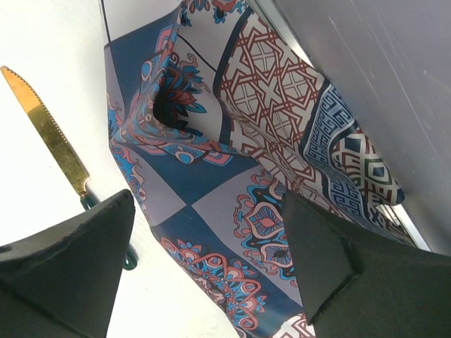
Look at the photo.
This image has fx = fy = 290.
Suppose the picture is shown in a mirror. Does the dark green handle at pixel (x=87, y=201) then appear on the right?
yes
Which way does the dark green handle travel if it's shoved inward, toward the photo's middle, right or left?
right
